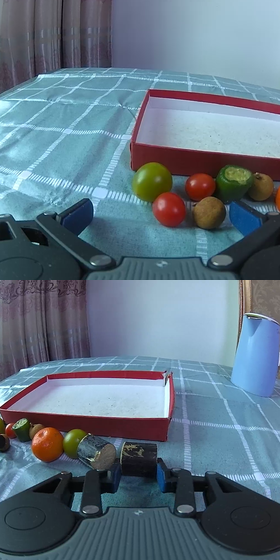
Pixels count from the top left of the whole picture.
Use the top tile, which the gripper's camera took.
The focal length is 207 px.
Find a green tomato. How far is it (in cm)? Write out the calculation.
Location: (152, 181)
Endpoints: (133, 192), (168, 170)
Apparent size = √((168 - 133)² + (192 - 170)²) = 41 px
Physical size ≈ 3.5 cm
Distance = focal length · physical size / apparent size = 207 · 3.5 / 41 = 17.7 cm
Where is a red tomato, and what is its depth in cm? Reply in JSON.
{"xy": [169, 209], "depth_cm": 15.2}
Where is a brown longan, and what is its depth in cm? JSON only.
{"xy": [209, 212], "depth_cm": 15.1}
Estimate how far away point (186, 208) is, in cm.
17.6
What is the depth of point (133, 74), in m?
0.61
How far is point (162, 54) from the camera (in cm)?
119.2
